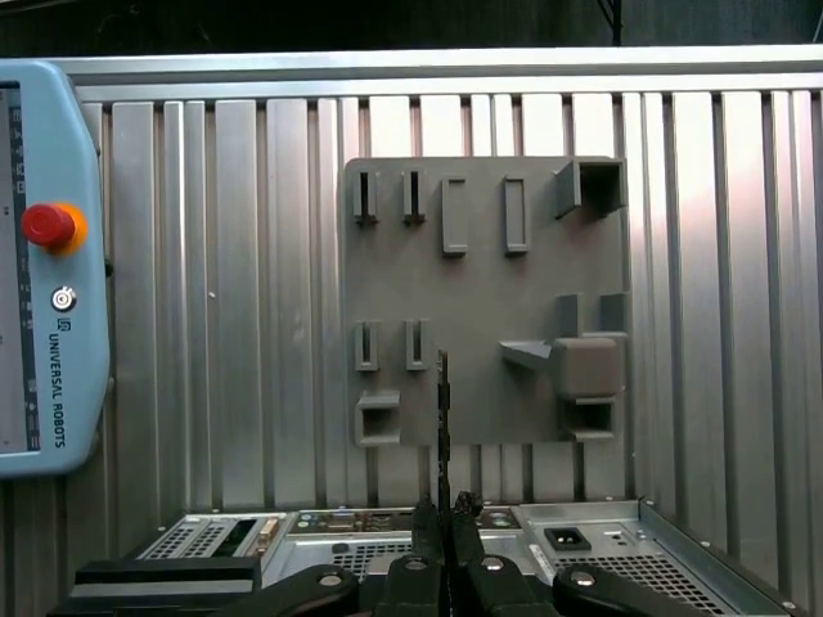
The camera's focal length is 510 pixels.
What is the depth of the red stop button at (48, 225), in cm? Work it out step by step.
True size: about 2.9 cm
Edges: (48, 205), (48, 248)
Size in pixels = 248 - 205 = 43 px
Distance = focal length * true size / size in pixels = 510 * 2.9 / 43 = 34.4 cm
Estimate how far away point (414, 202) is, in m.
0.368
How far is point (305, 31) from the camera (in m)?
1.233
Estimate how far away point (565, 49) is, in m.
0.395
